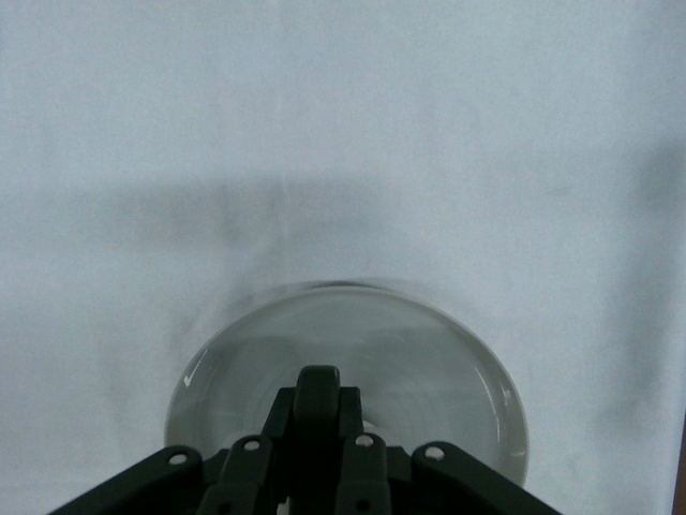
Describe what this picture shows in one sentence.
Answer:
A black robot gripper is positioned over a round, shiny, pale grey dish resting on a white cloth-like surface.
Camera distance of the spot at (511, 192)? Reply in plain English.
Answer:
In this image, the depth of the spot at (511, 192) is roughly 198 mm.
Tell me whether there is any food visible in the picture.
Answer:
No, there isn't any.
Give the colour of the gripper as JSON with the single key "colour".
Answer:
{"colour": "black"}
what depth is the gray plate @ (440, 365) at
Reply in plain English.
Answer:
From the lens, the gray plate @ (440, 365) is about 211 mm away.
